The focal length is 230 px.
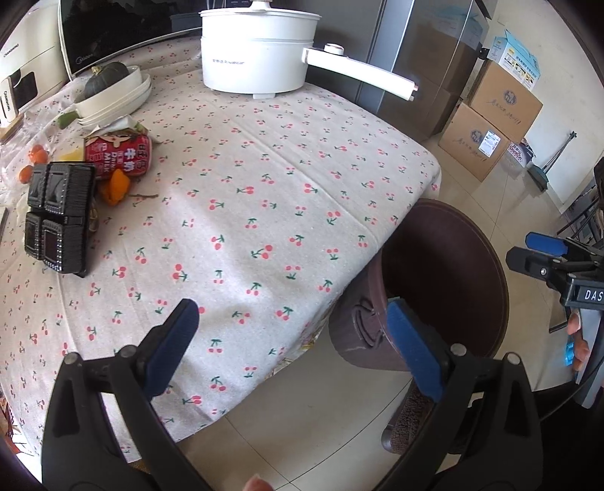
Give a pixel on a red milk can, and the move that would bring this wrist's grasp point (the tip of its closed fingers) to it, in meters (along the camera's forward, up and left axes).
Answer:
(119, 155), offset (0.057, 0.124, 0.186)

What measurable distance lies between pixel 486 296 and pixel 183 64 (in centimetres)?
80.6

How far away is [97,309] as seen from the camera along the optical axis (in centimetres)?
14.9

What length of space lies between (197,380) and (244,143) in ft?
0.89

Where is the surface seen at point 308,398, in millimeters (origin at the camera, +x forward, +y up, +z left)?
(390, -327, -33)

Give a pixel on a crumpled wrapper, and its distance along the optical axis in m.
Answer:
[120, 125], 0.184 m

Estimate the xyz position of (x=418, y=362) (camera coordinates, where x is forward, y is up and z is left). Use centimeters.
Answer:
(7.1, -4.9, -4.9)

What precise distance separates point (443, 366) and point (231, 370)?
15.2cm

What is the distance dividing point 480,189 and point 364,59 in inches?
35.88

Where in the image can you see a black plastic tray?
(56, 217)

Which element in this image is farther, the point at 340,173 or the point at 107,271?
the point at 340,173

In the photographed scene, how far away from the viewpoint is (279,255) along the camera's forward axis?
193mm

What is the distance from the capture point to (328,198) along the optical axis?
0.777ft

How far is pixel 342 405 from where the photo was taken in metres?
0.39

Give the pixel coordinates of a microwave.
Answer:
(113, 30)

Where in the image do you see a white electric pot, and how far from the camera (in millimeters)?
[256,49], 283 millimeters

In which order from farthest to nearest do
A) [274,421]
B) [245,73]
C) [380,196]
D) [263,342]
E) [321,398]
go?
1. [321,398]
2. [274,421]
3. [245,73]
4. [380,196]
5. [263,342]

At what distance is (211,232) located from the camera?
0.20 m

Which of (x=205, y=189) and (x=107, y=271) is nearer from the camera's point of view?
(x=107, y=271)

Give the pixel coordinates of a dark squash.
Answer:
(106, 77)

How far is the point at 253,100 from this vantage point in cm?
36.8

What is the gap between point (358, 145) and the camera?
31.2 centimetres

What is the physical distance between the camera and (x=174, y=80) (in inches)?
15.58
